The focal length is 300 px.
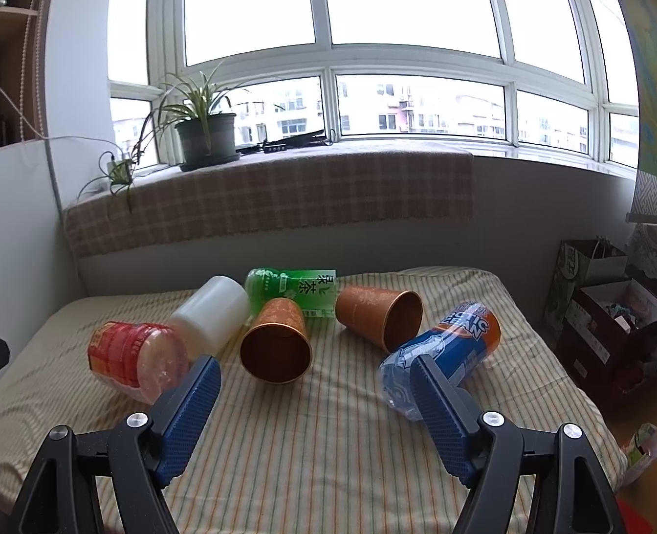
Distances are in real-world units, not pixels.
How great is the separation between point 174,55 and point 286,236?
1120 mm

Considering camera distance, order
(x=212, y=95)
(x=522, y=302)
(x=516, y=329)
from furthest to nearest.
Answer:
(x=522, y=302)
(x=212, y=95)
(x=516, y=329)

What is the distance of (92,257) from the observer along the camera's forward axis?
56.3 cm

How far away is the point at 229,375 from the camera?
11.90 inches

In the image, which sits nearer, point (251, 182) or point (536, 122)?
point (251, 182)

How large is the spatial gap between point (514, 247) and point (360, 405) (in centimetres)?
54.3

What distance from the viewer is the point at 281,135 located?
121.2cm

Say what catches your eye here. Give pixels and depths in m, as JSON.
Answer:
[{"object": "blue-labelled bottle", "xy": [444, 352], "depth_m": 0.226}]

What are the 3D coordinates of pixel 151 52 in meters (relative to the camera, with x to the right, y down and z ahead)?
(-0.752, -0.952, 0.890)

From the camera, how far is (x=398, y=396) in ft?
0.741

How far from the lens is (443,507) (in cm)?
15.4

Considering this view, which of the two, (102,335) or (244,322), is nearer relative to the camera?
(102,335)

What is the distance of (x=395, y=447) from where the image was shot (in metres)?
0.212

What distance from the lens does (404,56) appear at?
3.371ft

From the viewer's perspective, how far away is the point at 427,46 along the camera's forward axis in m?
1.027

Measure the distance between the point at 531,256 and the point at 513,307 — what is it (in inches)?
13.09

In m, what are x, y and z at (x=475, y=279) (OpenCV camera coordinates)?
(0.230, 0.018, 0.431)

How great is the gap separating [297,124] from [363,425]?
48.34 inches
